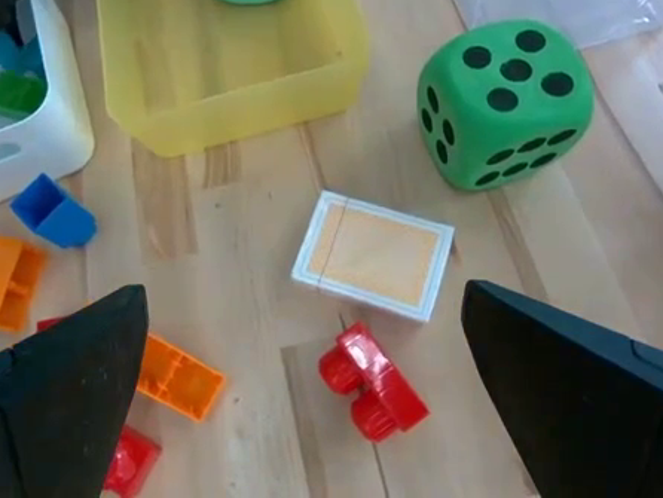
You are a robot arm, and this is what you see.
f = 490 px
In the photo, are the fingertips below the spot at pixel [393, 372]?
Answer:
No.
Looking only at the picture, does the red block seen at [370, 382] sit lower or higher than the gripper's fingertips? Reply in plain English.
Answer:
In the picture, the red block seen at [370, 382] appears lower than the gripper's fingertips.
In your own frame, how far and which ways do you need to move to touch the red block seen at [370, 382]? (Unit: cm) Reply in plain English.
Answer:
About 4.6 cm to the right, 12.4 cm down and 13.1 cm forward.
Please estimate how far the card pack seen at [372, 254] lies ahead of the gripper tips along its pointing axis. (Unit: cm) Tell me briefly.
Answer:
19.2 cm ahead.
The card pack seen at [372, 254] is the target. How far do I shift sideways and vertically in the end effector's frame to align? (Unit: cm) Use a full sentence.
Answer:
The gripper should go 5.4 cm to the right and 7.1 cm down.
